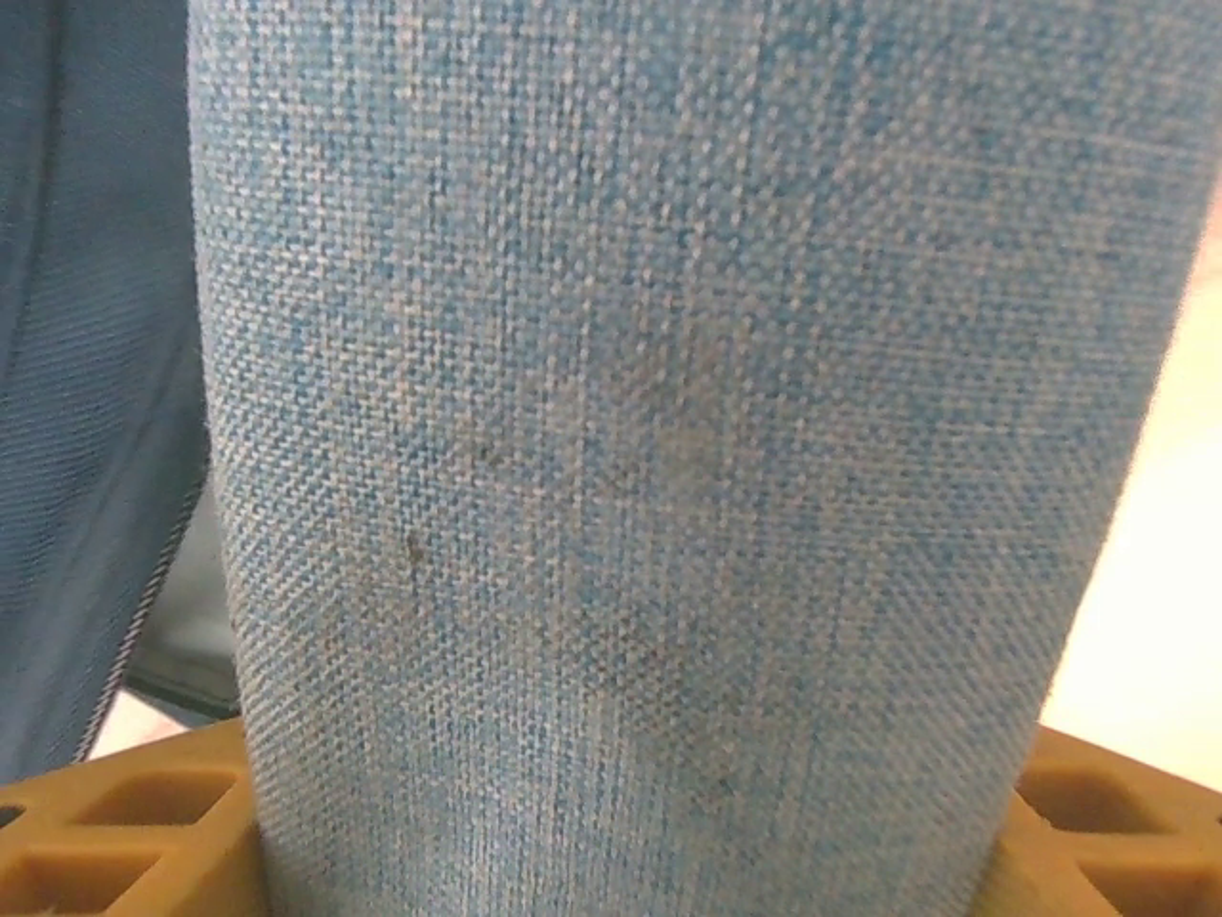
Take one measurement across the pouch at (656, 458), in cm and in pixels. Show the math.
Physical span: about 6.5 cm
Edge pixels: (212, 458), (1129, 458)
Span in the image = 1129 - 212 = 917 px
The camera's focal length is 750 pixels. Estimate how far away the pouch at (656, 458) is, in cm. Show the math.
Distance = focal length * physical span / span in the image = 750 * 6.5 / 917 = 5.3 cm
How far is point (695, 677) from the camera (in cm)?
5.2
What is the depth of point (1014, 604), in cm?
5.2
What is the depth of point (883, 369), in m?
0.047
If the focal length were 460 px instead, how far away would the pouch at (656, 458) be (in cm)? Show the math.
Distance = focal length * physical span / span in the image = 460 * 6.5 / 917 = 3.3 cm
